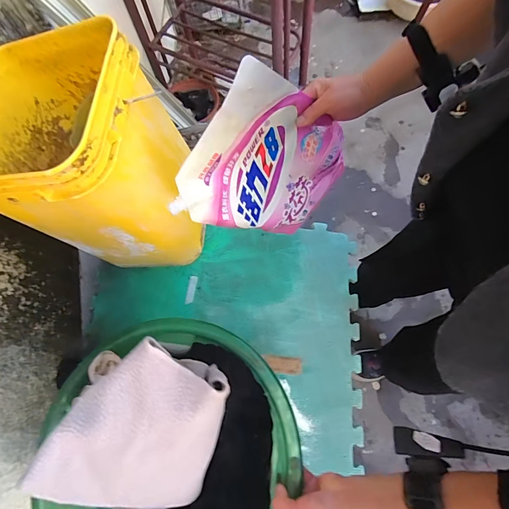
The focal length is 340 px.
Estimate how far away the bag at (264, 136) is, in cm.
50.3
